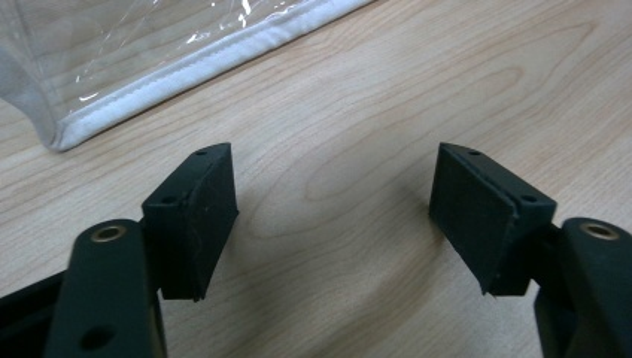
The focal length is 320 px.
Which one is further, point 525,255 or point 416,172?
point 416,172

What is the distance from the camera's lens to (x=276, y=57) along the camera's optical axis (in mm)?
132

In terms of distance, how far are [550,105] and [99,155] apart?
0.554 ft

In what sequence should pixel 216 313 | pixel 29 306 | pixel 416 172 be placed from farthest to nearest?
1. pixel 416 172
2. pixel 216 313
3. pixel 29 306

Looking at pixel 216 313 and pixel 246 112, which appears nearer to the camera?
pixel 216 313

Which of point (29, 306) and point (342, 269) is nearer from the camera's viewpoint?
point (29, 306)

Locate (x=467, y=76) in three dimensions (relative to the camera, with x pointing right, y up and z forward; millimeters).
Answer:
(61, 41, 130)

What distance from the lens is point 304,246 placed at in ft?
0.33

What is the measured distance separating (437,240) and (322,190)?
4.0 cm

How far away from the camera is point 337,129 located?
0.12 meters

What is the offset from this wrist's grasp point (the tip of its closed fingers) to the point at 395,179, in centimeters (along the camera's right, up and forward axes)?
(2.2, -0.5, 0.3)

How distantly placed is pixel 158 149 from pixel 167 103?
20 millimetres

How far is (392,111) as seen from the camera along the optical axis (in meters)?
0.12

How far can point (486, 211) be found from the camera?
72 mm

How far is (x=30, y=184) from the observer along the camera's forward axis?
0.11m

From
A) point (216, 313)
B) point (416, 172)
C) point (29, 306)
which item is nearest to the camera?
point (29, 306)

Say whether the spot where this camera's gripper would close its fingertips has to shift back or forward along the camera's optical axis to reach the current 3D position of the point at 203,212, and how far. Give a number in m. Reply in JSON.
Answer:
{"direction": "back", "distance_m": 0.033}

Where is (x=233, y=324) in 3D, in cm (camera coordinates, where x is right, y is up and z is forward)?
(-2.3, -4.1, 9.0)

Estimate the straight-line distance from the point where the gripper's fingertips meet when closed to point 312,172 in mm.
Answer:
7

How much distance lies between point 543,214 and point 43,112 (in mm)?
139

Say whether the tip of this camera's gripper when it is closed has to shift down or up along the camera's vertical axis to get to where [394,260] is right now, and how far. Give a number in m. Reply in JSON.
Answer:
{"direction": "down", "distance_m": 0.029}

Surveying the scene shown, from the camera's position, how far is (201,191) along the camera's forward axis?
7.5cm

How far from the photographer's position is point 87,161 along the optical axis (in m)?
0.11

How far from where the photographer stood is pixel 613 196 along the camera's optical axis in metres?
0.11

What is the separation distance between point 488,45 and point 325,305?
126 millimetres

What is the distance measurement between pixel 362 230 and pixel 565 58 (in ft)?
0.39

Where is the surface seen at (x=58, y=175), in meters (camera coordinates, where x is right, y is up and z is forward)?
(-0.087, 0.001, 0.108)
